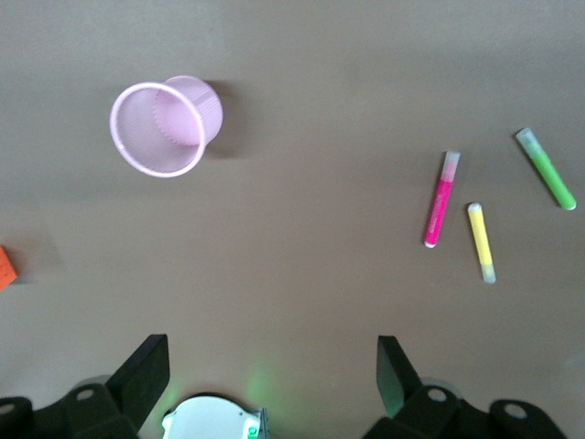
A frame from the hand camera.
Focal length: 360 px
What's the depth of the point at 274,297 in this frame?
Roughly 54.2 cm.
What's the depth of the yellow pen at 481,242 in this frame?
Roughly 47.5 cm.
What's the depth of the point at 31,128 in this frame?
Roughly 43.3 cm.
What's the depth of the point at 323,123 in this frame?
Roughly 41.9 cm.
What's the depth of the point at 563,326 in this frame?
Roughly 55.2 cm.
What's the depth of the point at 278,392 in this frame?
Roughly 64.7 cm.
